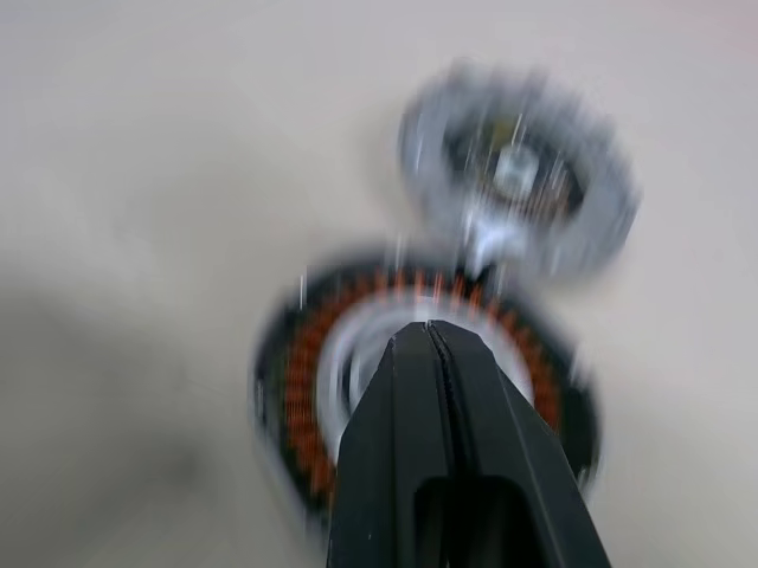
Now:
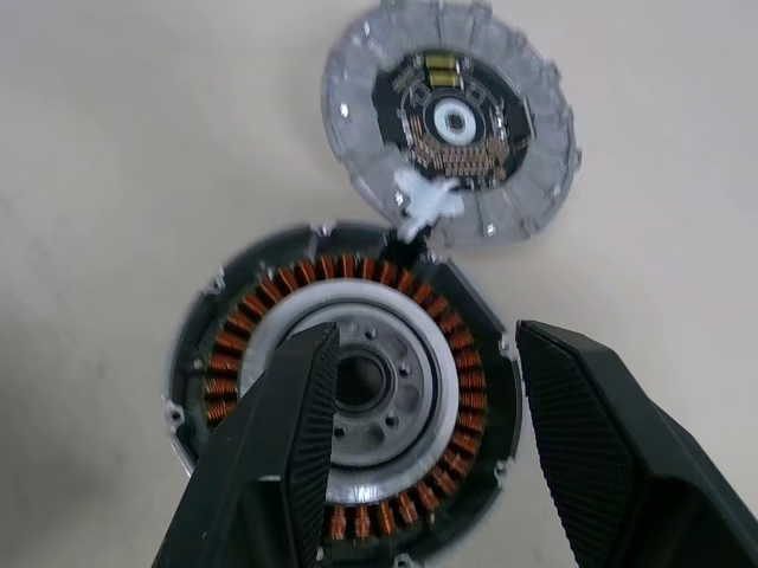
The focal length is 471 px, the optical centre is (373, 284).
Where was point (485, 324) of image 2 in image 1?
[557, 341]
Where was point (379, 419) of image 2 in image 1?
hidden
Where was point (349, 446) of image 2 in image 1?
hidden
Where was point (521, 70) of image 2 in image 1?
[572, 135]
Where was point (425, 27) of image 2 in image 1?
[485, 106]
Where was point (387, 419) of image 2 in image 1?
hidden
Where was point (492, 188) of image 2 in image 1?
[553, 227]
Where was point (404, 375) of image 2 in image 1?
hidden
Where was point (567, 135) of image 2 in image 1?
[621, 185]
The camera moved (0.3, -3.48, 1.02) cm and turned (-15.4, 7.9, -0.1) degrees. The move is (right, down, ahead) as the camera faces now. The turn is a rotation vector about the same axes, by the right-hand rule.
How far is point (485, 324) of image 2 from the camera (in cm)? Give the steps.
Match in image 1: (557, 341)
Lens distortion: small
Corrected for the turn = (557, 341) rotated by (15.4, -7.9, 0.1) degrees = (486, 214)
Parallax in y = 214 - 324 = -110 px
Pixels from centre = 214 - 284 = -70 px
Depth = (focal length · move down - pixels from centre · move ahead) / parallax = (471 · (-3.48) - (-70) · 1.02) / (-110) = (-1639.08 - (-71.4)) / (-110) = -1567.68 / (-110) = 14.3 cm
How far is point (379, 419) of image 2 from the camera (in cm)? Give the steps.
Match in image 1: hidden, so can't triangulate
Depth ≈ 12.5 cm
